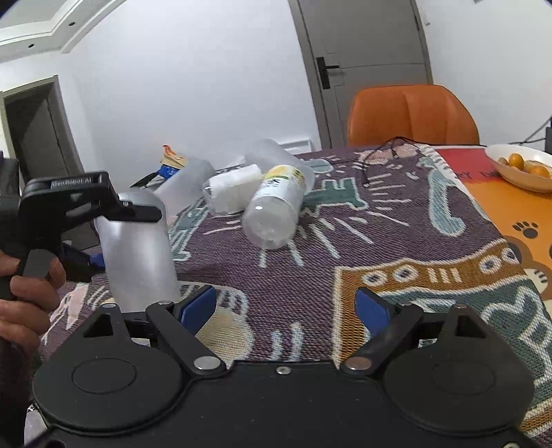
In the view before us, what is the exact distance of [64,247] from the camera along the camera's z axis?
18.7cm

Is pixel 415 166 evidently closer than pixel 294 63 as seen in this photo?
Yes

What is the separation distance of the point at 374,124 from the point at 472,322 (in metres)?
0.814

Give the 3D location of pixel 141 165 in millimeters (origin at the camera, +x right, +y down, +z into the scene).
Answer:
(-1319, -589, 2086)

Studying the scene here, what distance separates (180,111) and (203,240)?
1.850m

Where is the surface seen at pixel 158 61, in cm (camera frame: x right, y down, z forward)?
(-99.1, -133.9, 155.4)

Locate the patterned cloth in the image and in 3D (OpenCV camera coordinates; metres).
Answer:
(345, 248), at (0.067, 0.021, 0.269)

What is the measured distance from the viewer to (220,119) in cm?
178.6

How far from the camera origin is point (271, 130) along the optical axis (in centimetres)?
177.3

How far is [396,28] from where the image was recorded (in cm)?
119.0

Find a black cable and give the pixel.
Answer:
(365, 177)

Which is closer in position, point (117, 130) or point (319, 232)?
point (319, 232)

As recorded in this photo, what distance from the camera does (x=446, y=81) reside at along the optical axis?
1125 millimetres

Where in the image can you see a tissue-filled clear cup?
[231, 189]

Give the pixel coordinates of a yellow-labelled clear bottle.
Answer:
[273,210]

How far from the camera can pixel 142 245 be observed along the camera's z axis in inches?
8.04

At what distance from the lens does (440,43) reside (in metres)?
1.003

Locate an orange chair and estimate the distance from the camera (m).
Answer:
(411, 113), 0.746 m

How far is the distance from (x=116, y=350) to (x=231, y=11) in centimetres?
205.4

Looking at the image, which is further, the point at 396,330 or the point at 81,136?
the point at 81,136

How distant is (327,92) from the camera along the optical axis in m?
1.545

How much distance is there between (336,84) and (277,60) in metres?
0.441
